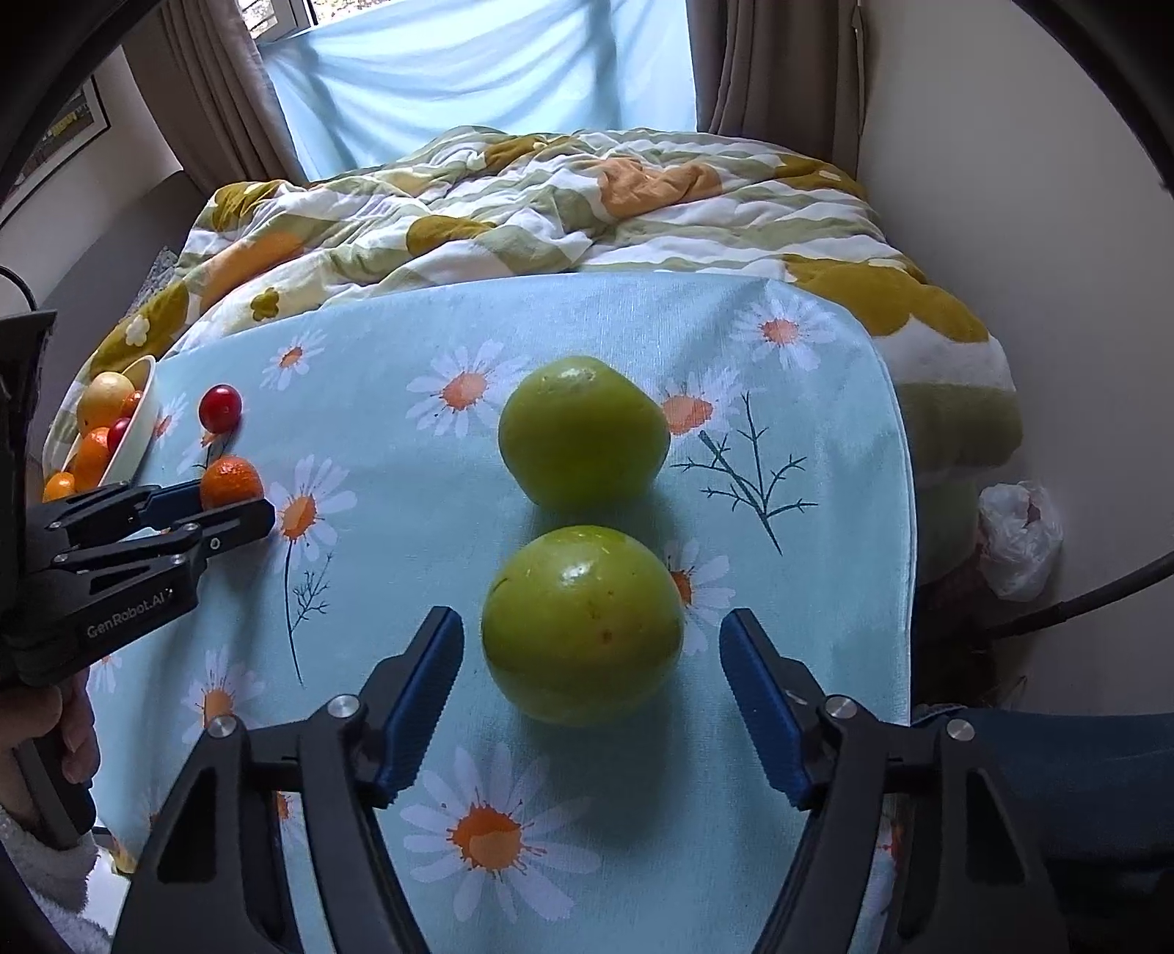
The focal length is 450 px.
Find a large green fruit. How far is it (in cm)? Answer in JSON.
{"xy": [580, 617], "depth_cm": 9.3}
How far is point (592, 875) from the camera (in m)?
0.10
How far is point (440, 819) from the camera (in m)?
0.11
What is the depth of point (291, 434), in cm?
20.1
